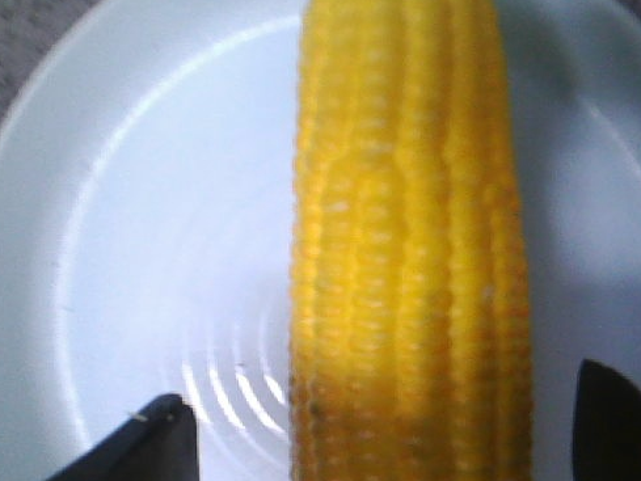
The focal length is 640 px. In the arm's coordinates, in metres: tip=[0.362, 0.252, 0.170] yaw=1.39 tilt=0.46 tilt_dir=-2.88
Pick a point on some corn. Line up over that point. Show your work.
Corn: at (412, 406)
Spot straight below the gripper: (393, 437)
Error right in the image ≈ 0.006 m
Error up in the image ≈ 0.007 m
Image right, in the arm's axes = (cos(yaw), sin(yaw)) = (cos(1.39), sin(1.39)) = (0.180, 0.984)
Image up, in the arm's axes = (-sin(yaw), cos(yaw)) = (-0.984, 0.180)
Move = error right * image right + error up * image up = 0.006 * (0.180, 0.984) + 0.007 * (-0.984, 0.180) = (-0.006, 0.007) m
Target = tip + move = (0.362, 0.252) + (-0.006, 0.007) = (0.356, 0.259) m
Length of the move = sqrt((-0.006)^2 + 0.007^2) = 0.009 m
Already lined up (within 0.02 m)? 0.009 < 0.02, so yes
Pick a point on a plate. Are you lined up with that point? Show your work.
Plate: at (129, 232)
Spot straight below the gripper: (393, 437)
Error right in the image ≈ -0.074 m
Error up in the image ≈ 0.043 m
Image right, in the arm's axes = (cos(yaw), sin(yaw)) = (cos(1.39), sin(1.39)) = (0.180, 0.984)
Image up, in the arm's axes = (-sin(yaw), cos(yaw)) = (-0.984, 0.180)
Move = error right * image right + error up * image up = -0.074 * (0.180, 0.984) + 0.043 * (-0.984, 0.180) = (-0.056, -0.065) m
Target = tip + move = (0.362, 0.252) + (-0.056, -0.065) = (0.306, 0.187) m
Length of the move = sqrt((-0.056)^2 + (-0.065)^2) = 0.086 m
Lined up (within 0.02 m)? 0.086 >= 0.02, so no
